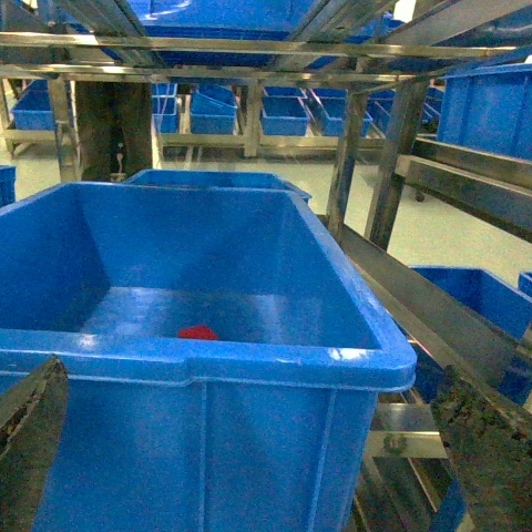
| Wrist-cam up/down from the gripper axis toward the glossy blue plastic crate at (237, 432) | Down |
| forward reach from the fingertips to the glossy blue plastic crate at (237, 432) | 4 inches |
